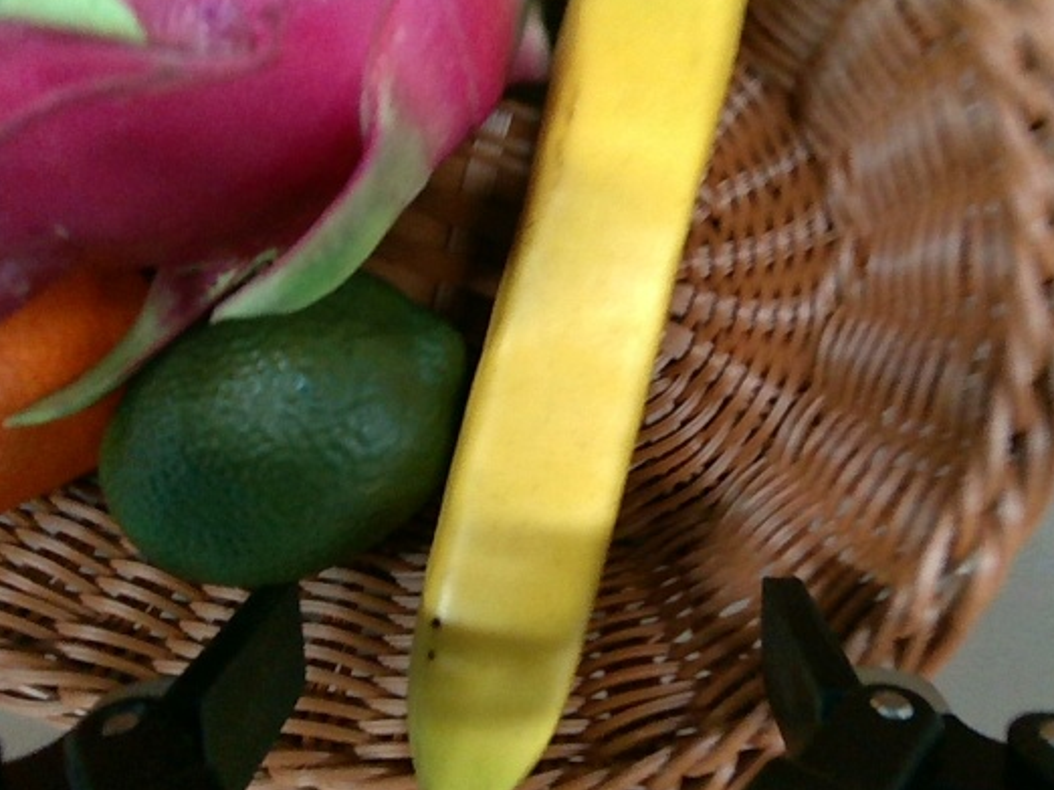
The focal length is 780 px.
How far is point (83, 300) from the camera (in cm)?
15.9
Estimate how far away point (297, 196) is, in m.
0.136
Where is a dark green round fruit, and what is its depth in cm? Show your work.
Pixel: (279, 431)
Opposite edges: (106, 500), (466, 381)
Size in pixels = sqrt((466 - 106)^2 + (500 - 381)^2) = 379 px
True size: about 8.1 cm
Distance = focal length * true size / size in pixels = 780 * 8.1 / 379 = 16.7 cm
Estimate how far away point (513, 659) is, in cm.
15.0
